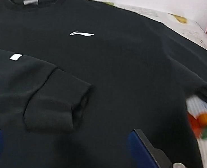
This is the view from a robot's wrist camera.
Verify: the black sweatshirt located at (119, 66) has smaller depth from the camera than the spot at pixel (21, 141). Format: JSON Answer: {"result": false}
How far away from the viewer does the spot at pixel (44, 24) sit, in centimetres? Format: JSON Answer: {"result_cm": 31.0}
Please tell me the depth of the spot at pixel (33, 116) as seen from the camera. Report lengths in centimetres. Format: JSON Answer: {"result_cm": 16.6}
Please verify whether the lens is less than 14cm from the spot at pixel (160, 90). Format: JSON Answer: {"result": false}
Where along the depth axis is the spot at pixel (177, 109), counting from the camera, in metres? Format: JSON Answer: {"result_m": 0.201}
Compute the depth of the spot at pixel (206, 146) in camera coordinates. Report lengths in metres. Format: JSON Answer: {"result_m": 0.215}
